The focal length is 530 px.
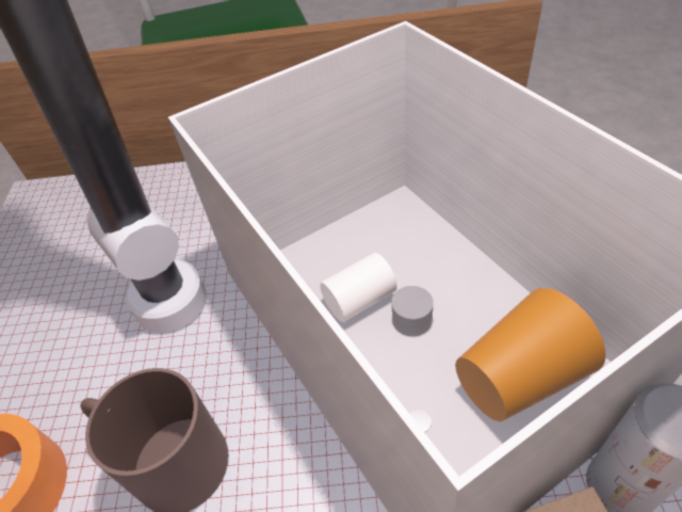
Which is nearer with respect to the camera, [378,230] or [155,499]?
[155,499]

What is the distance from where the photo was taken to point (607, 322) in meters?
0.490

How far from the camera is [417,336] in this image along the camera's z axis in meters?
0.550

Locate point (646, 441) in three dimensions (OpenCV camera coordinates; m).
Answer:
(0.195, 0.118, 0.340)

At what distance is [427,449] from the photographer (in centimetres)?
25.6

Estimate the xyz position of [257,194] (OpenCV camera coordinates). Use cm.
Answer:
(-9.0, -6.6, 57.3)

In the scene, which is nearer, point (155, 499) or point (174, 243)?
point (155, 499)

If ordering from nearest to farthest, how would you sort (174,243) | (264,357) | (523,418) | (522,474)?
(522,474) < (523,418) < (174,243) < (264,357)

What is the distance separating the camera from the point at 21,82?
721 mm

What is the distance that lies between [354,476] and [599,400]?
0.238m

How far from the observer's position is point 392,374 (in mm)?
524

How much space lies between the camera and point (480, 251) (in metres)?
0.618

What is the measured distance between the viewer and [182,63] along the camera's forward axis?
0.717m

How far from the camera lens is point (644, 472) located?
1.177 ft

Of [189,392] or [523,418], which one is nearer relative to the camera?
[189,392]

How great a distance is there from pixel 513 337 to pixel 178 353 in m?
0.341

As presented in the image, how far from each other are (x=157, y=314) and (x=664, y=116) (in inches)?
70.68

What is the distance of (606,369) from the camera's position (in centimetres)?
27.5

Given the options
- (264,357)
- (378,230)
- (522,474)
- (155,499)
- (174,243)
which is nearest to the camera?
(522,474)

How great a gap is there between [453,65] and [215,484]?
44.0 centimetres

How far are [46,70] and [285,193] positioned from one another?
27.0cm

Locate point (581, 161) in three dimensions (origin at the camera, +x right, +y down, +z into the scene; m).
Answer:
(0.193, -0.076, 0.428)

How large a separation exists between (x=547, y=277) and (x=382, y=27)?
15.46 inches
